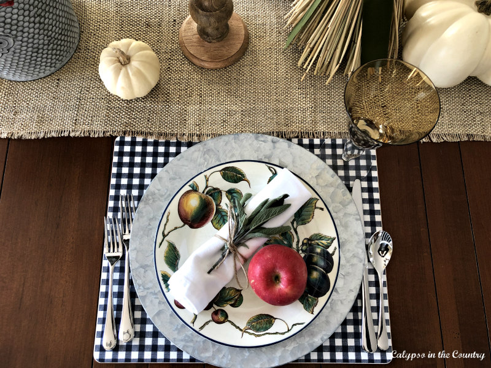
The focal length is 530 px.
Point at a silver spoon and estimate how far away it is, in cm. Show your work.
Position in the image: (379, 265)
Opposite edges: (380, 230), (383, 349)
Span in pixels = sqrt((383 - 380)**2 + (349 - 230)**2) = 119 px
Actual span ~ 17.3 cm
Distance from the camera = focal length * actual span / span in pixels = 530 * 17.3 / 119 = 77.1 cm
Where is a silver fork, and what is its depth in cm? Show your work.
Position in the image: (126, 300)
Opposite edges: (126, 194), (126, 341)
Span in pixels = 341 - 194 = 147 px
Actual span ~ 21.1 cm
Distance from the camera = focal length * actual span / span in pixels = 530 * 21.1 / 147 = 76.1 cm
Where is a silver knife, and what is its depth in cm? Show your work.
Position in the image: (364, 284)
Opposite edges: (357, 179), (369, 352)
Span in pixels = sqrt((369 - 357)**2 + (352 - 179)**2) = 173 px
Actual span ~ 24.3 cm
Distance from the camera = focal length * actual span / span in pixels = 530 * 24.3 / 173 = 74.4 cm
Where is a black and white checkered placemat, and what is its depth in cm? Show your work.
Position in the image: (148, 335)
Opposite edges: (101, 249), (374, 272)
Span in pixels = sqrt((374 - 101)**2 + (272 - 249)**2) = 274 px
Actual span ~ 40.6 cm
Distance from the camera = focal length * actual span / span in pixels = 530 * 40.6 / 274 = 78.5 cm
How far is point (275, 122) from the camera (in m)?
0.843
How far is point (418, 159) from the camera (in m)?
0.844
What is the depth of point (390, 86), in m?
0.761
